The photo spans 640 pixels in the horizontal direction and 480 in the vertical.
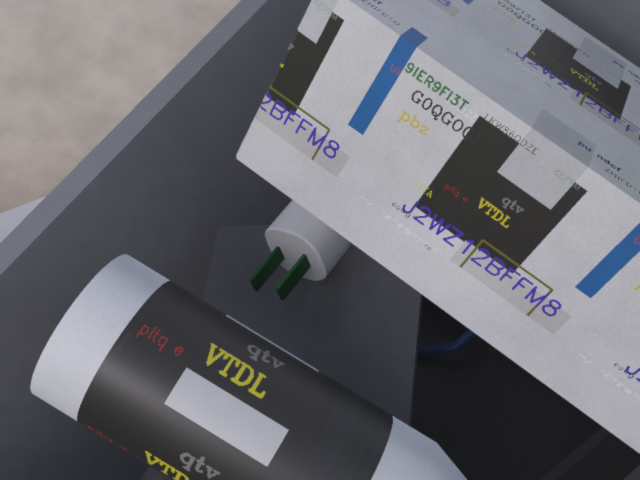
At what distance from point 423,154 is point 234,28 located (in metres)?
0.13

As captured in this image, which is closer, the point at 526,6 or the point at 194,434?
the point at 194,434

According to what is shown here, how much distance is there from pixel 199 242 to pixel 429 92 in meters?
0.17

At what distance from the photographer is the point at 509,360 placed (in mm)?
328

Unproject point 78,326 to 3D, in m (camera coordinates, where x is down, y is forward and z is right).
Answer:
(0.023, 0.200, -0.063)

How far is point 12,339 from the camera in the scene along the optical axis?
0.914ft

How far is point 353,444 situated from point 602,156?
0.331ft

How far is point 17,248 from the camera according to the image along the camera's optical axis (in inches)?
10.51

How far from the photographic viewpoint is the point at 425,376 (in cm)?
33.0

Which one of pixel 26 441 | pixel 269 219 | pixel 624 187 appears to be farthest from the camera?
pixel 269 219

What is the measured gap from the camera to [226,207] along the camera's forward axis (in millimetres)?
352

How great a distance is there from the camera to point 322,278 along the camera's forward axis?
11.34 inches

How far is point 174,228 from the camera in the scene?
12.91 inches

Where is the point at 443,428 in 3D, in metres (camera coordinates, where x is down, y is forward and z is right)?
(0.075, 0.306, 0.049)

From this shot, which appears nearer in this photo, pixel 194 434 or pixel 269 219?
pixel 194 434

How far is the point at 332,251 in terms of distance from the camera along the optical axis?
11.18 inches

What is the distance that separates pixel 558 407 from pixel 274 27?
19.5cm

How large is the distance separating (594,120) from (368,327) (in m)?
0.11

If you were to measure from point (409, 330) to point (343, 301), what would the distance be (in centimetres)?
2.9

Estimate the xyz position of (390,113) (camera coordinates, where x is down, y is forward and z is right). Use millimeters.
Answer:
(-35, 211, 19)

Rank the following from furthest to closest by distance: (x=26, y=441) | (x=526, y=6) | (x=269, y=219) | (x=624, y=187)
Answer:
(x=269, y=219) > (x=26, y=441) > (x=526, y=6) > (x=624, y=187)

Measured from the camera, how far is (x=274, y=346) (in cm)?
21.9
